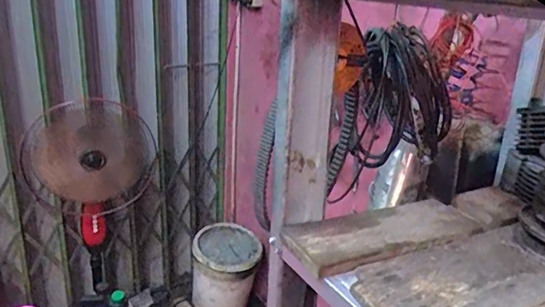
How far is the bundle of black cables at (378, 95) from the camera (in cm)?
76.8
